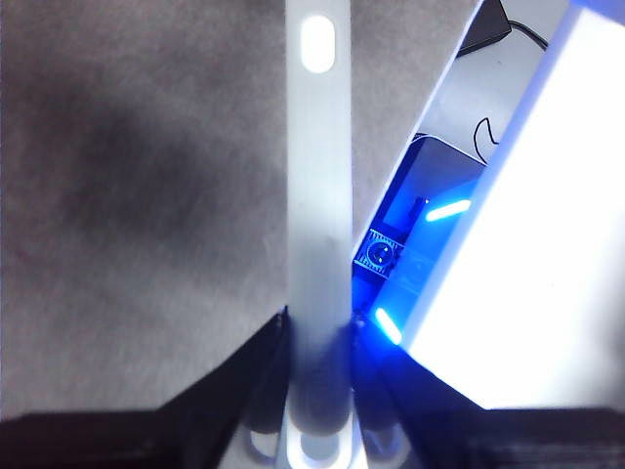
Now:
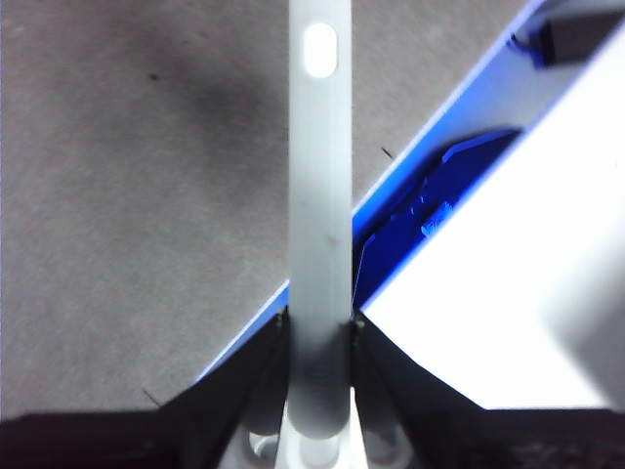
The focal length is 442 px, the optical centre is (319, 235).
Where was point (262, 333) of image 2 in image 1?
on the gripper
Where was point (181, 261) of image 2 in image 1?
out of view
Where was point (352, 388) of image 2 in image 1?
moved
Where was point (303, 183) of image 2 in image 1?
moved
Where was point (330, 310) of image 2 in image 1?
moved
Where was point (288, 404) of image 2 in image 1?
moved
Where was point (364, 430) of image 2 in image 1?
moved
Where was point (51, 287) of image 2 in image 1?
out of view
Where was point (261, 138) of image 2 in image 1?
[129, 363]
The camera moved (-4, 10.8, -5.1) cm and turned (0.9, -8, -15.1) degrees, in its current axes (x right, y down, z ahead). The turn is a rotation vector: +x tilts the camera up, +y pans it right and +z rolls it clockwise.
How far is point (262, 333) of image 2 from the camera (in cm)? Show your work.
In image 1: it moves with the camera, so can't triangulate
Estimated depth ~ 11.3 cm
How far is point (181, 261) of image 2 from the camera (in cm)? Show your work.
In image 1: out of view, so can't triangulate
Estimated depth ~ 28.8 cm
